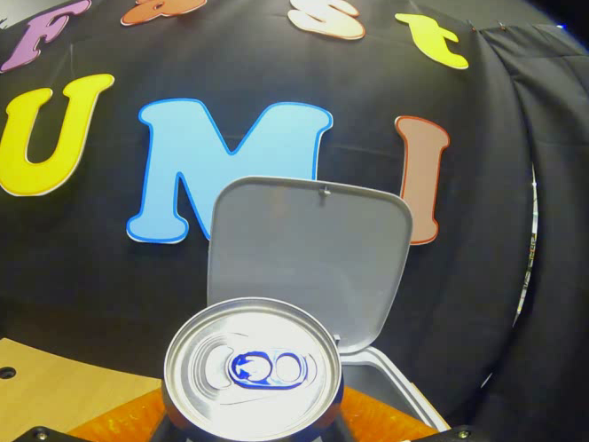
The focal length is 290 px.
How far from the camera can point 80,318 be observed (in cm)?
43.3

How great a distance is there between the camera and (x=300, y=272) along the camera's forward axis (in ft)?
0.836

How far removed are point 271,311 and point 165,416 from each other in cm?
7.0

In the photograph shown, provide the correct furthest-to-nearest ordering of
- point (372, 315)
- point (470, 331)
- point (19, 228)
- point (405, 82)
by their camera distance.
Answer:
1. point (470, 331)
2. point (405, 82)
3. point (19, 228)
4. point (372, 315)

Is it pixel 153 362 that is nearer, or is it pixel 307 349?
pixel 307 349

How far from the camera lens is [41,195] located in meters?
0.402

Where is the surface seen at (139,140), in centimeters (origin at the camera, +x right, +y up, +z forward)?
(-27.3, 17.9, 44.4)

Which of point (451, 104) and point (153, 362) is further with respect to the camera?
point (451, 104)

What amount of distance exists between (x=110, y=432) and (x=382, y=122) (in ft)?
2.019

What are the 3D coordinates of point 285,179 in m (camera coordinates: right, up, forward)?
(-0.007, 0.039, 0.233)

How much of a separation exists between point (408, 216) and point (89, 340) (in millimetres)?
654

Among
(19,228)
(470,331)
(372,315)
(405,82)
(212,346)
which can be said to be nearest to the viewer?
(212,346)

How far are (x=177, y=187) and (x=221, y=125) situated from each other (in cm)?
14.8

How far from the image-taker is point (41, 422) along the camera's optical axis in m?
0.188

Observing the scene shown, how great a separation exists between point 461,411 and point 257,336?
97.3 centimetres

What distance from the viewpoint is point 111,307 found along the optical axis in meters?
0.445

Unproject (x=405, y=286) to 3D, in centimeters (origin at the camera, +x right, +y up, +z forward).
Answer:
(25.4, -15.4, 58.2)

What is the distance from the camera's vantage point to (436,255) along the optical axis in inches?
23.29

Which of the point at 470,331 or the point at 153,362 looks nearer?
the point at 153,362

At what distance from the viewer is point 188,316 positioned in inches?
18.64

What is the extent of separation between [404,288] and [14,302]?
92.8 centimetres

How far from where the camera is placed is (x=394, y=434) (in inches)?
2.78

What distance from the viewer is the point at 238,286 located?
9.79 inches
